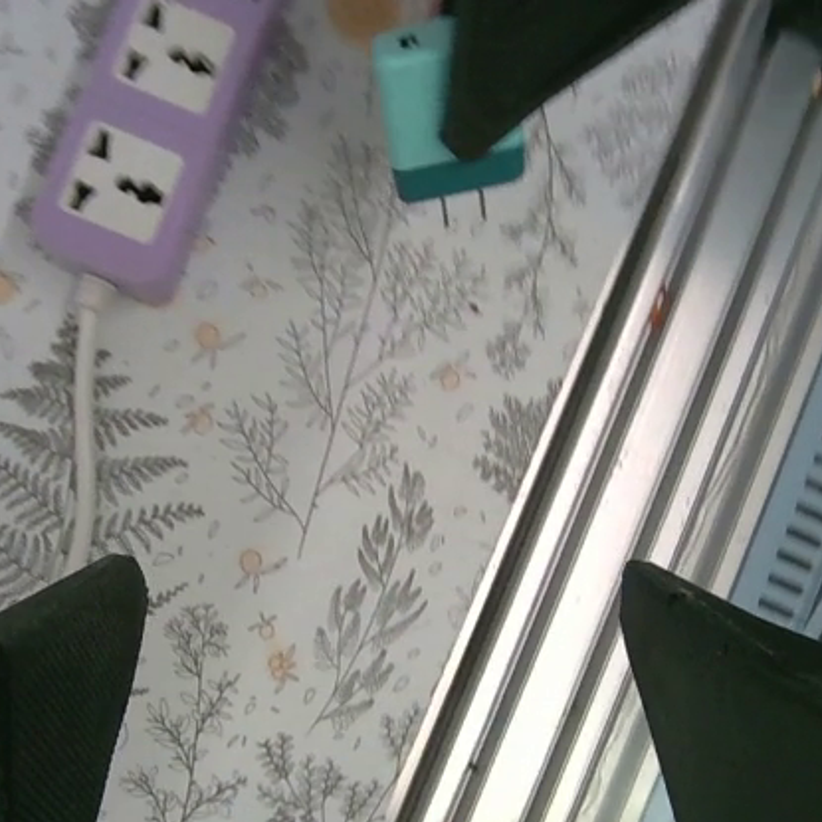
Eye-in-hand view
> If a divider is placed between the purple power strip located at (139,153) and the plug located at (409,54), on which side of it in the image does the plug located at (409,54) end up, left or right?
right
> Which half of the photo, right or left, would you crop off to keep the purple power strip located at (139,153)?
right
